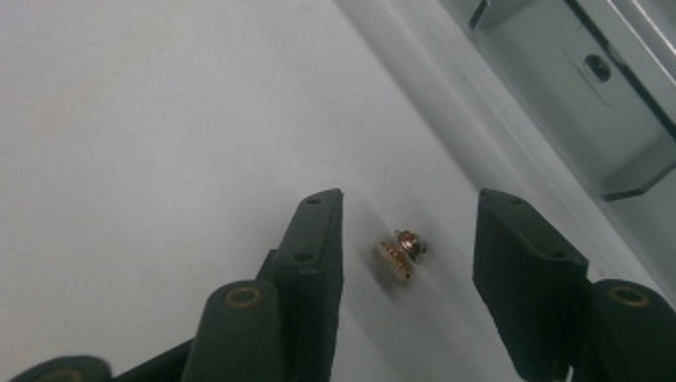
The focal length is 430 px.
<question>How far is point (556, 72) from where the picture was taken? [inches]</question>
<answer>3.9</answer>
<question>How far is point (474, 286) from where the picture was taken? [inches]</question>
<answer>4.5</answer>
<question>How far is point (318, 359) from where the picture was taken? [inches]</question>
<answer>2.7</answer>
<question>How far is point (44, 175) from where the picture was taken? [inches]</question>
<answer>4.6</answer>
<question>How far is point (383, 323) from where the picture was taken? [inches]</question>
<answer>4.5</answer>
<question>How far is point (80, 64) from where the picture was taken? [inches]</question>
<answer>4.8</answer>
